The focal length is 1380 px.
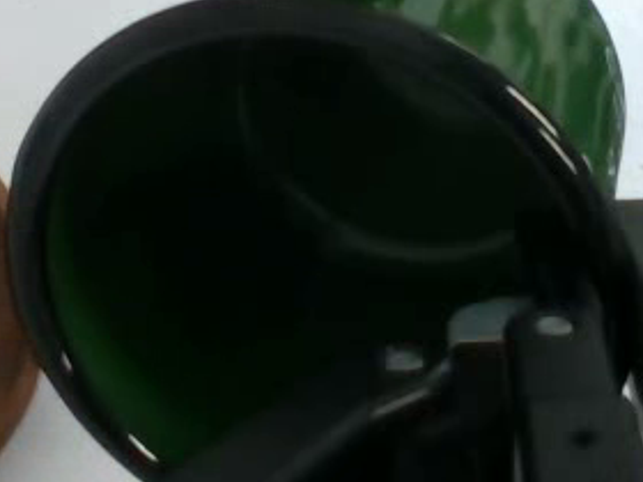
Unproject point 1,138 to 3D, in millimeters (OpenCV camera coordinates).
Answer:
(-86, -28, 374)

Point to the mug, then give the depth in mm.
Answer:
[320, 237], 245 mm

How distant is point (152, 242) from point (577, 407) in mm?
111

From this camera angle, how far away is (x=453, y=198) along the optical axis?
0.239 meters

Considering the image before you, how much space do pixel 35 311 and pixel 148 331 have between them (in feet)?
0.081

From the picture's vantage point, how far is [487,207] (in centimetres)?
23.7

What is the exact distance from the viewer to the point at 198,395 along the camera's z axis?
222 millimetres

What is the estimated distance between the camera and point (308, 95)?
0.779 feet

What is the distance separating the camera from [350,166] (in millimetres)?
242

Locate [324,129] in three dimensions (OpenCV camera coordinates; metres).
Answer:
(0.001, -0.019, 0.240)

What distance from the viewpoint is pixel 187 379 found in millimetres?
223

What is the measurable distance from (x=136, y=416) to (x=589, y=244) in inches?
3.06

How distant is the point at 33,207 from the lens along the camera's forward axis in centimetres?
19.2

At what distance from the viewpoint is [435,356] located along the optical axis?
149 millimetres
